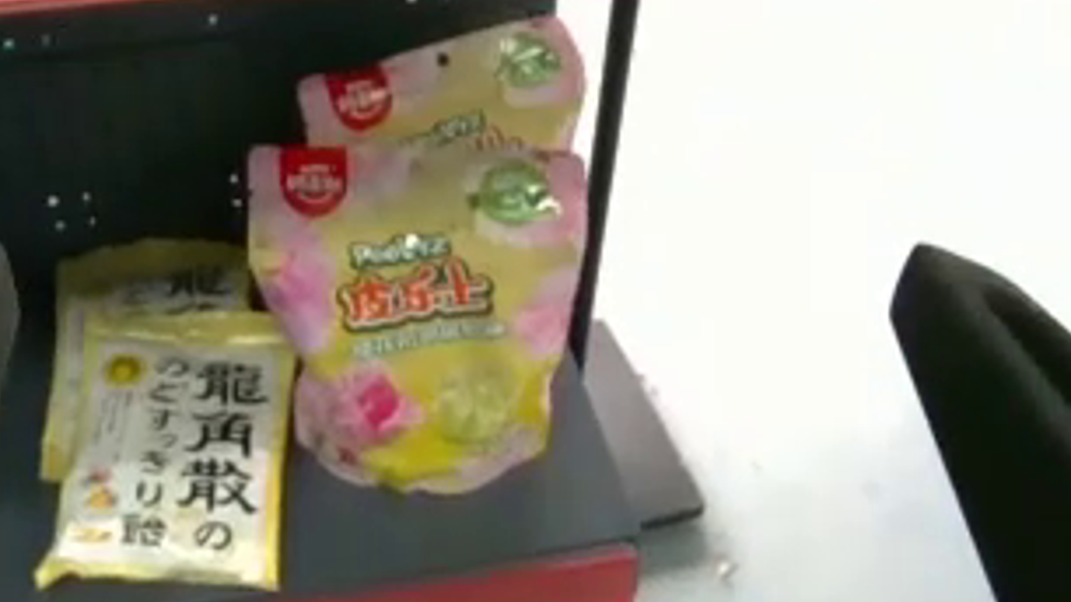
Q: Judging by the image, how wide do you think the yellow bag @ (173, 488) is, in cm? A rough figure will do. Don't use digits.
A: Twelve centimetres
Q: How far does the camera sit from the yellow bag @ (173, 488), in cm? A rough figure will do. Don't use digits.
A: Sixty-four centimetres
